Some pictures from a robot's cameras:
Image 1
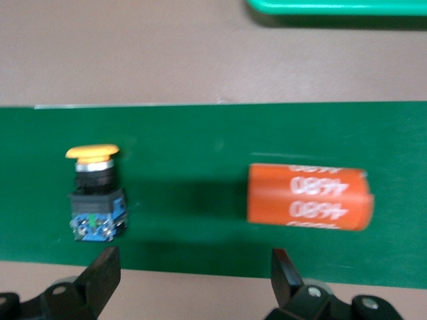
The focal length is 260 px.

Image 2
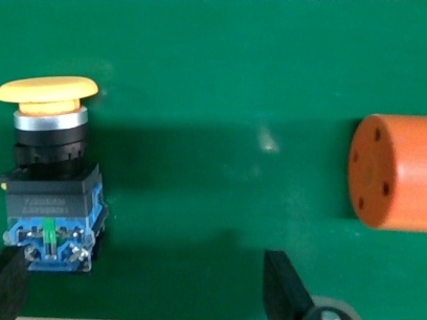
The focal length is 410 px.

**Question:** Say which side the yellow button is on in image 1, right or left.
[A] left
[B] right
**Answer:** A

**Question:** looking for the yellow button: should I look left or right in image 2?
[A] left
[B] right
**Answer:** A

